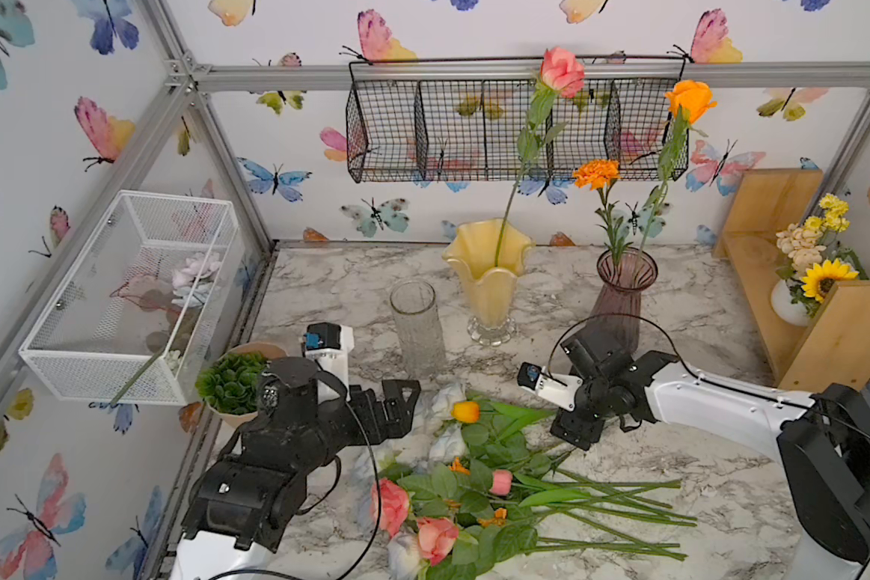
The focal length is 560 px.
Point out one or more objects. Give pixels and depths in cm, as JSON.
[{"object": "pink rose tall stem", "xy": [563, 74], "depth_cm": 81.2}, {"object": "orange marigold flower", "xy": [597, 174], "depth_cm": 84.3}, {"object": "clear glass vase", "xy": [414, 301], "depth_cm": 95.1}, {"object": "sunflower bouquet in white vase", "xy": [810, 269], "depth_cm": 83.7}]
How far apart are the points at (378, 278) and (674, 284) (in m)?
0.618
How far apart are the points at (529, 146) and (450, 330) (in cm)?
39.6
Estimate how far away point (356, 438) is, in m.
0.646
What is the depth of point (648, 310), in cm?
112.8
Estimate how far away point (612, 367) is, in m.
0.729
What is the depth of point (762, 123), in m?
1.042
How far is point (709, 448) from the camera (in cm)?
94.3
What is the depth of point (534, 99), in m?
0.872
